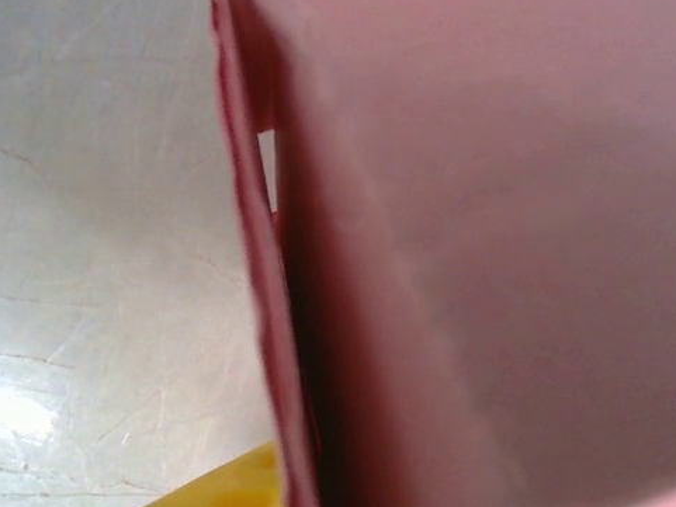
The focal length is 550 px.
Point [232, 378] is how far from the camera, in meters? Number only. 0.133
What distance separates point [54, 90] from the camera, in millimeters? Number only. 86
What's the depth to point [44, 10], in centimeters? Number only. 8.0
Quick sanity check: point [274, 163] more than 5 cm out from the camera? Yep.
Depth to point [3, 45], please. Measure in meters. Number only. 0.079
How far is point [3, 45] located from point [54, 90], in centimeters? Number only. 0.9
